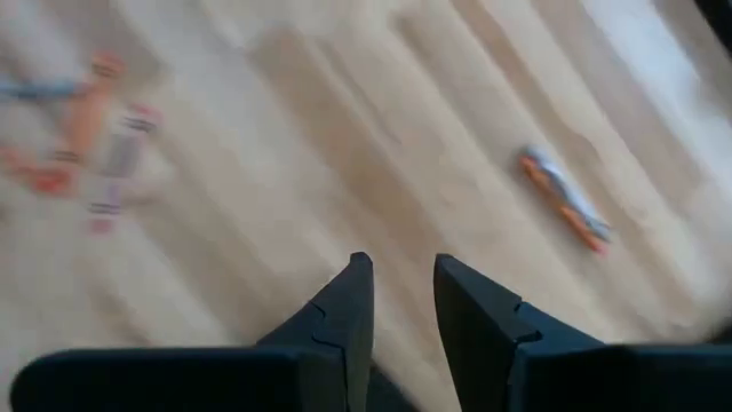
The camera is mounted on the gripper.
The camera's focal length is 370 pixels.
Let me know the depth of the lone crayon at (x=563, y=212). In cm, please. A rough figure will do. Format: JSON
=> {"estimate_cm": 27}
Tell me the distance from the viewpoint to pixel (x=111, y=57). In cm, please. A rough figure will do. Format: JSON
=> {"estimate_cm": 24}
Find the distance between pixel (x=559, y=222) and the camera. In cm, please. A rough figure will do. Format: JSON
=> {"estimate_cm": 27}
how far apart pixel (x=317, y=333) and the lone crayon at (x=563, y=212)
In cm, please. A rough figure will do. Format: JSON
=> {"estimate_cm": 26}
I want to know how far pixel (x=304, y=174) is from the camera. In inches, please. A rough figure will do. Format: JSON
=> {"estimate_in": 10}
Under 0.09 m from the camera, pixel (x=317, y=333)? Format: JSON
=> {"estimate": true}
